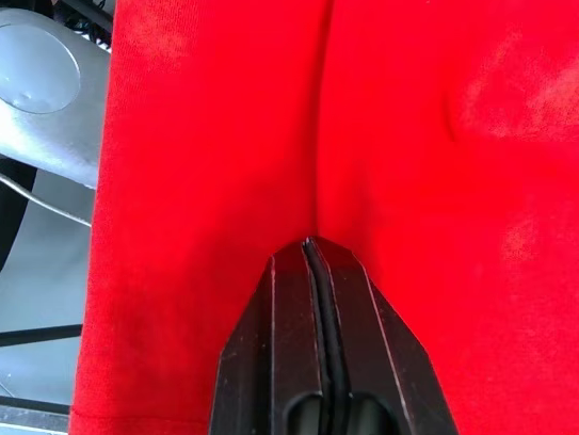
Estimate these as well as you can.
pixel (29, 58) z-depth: 23.8 cm.
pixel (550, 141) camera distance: 9.0 cm.
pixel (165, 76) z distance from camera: 9.1 cm.
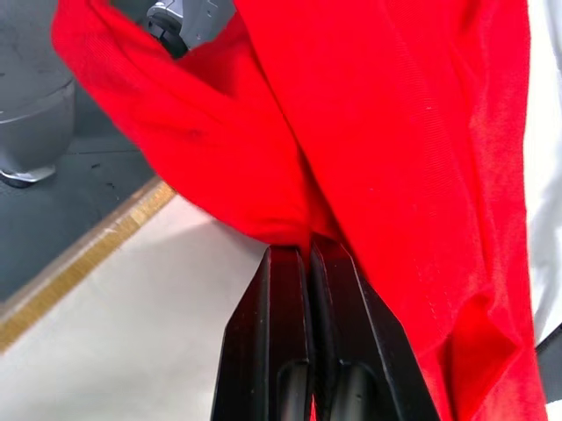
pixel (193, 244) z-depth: 9.0 cm.
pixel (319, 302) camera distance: 7.0 cm.
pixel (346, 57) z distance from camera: 8.7 cm.
